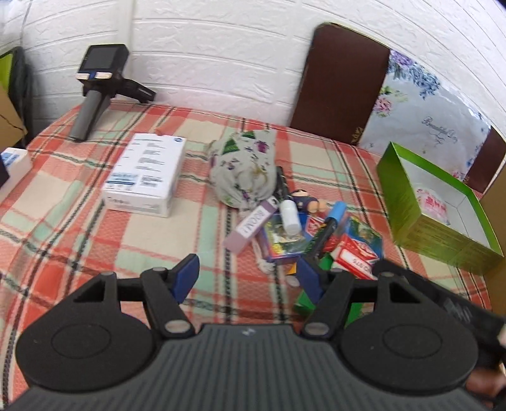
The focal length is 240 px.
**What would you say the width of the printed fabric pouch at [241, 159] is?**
7.9 cm.

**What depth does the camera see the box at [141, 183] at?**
22.6 cm.

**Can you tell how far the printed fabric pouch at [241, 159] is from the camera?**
26.4 cm.

